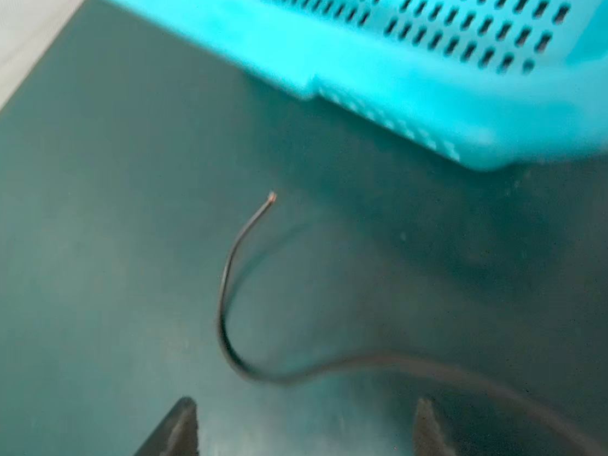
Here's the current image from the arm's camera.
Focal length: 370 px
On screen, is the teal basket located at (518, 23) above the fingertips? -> yes
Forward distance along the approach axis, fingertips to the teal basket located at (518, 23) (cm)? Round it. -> 13
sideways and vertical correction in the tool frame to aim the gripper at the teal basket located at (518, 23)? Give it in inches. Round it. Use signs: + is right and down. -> [4, -3]
